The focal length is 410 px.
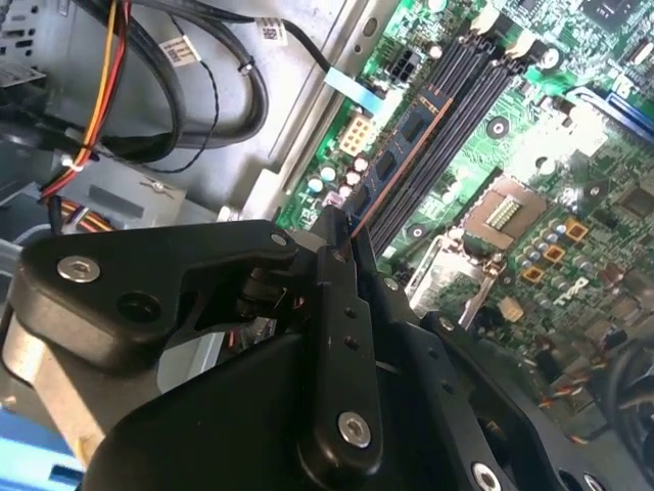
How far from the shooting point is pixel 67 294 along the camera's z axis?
6.4cm

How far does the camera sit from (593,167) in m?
0.229

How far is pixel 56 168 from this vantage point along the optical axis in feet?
0.608

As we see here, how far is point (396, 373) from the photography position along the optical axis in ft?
0.290

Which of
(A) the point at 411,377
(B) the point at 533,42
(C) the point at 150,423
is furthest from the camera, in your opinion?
(B) the point at 533,42

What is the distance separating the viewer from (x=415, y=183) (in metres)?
0.229

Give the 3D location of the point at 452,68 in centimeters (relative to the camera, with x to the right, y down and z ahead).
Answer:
(6.2, -8.7, 19.7)

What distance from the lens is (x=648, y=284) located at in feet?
0.844

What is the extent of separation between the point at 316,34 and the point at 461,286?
18.0 cm

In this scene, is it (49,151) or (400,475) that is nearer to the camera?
(400,475)

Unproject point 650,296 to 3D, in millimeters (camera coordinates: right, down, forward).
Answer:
(205, 32, 253)

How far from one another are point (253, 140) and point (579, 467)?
0.211 metres

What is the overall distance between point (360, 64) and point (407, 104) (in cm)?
3.2

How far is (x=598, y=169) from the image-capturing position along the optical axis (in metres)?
0.229

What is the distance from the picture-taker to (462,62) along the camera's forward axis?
19.5cm

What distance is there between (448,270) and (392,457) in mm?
211

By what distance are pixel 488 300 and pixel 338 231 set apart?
0.597ft

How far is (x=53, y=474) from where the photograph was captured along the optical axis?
0.123 meters

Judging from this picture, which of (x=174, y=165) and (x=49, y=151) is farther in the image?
(x=174, y=165)

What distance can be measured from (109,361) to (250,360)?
2.4 cm

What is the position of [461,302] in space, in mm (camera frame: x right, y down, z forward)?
(93, 40, 278)

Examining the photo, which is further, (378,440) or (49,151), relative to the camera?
(49,151)

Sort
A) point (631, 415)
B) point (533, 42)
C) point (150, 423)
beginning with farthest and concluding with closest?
point (631, 415)
point (533, 42)
point (150, 423)
